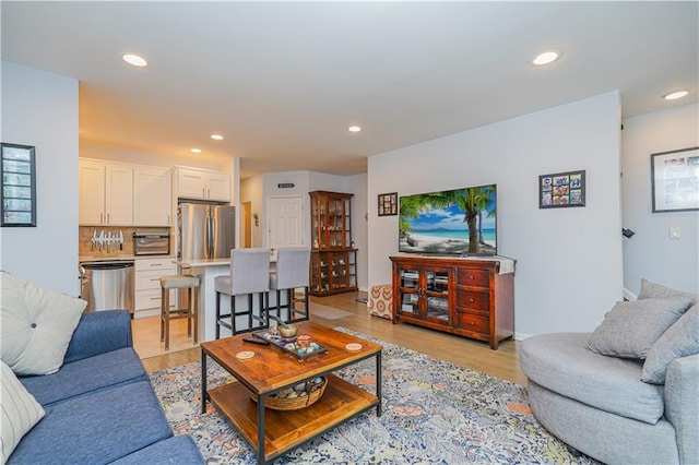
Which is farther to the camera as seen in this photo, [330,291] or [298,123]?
[330,291]

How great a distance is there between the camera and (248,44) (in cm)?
216

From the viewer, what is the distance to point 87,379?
5.34ft

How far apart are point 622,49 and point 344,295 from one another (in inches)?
209

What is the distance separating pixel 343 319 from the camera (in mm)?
4547

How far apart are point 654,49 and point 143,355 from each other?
4976mm

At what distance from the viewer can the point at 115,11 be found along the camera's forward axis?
1834 mm

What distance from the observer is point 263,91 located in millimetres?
2869

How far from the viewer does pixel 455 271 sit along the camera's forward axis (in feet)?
11.9

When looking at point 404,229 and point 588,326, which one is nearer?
point 588,326

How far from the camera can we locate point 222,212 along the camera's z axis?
17.4 feet

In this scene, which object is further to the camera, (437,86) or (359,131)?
(359,131)

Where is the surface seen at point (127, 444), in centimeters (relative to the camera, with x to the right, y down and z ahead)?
(-80, 76, 114)

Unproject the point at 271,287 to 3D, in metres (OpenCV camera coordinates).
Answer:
(-0.93, 0.65, 3.78)

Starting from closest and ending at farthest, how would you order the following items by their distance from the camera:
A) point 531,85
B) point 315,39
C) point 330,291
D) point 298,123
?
1. point 315,39
2. point 531,85
3. point 298,123
4. point 330,291

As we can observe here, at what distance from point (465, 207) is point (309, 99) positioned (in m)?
2.16

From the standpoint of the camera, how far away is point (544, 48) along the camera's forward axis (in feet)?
7.37

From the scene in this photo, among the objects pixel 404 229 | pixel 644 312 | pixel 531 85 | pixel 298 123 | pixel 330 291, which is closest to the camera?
pixel 644 312

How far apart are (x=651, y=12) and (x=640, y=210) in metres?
2.36

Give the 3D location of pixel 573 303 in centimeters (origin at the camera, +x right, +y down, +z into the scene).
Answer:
(228, 73, 323)

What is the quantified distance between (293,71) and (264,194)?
464 cm

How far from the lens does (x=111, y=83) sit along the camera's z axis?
2725mm

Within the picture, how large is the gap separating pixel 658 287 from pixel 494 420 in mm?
1297
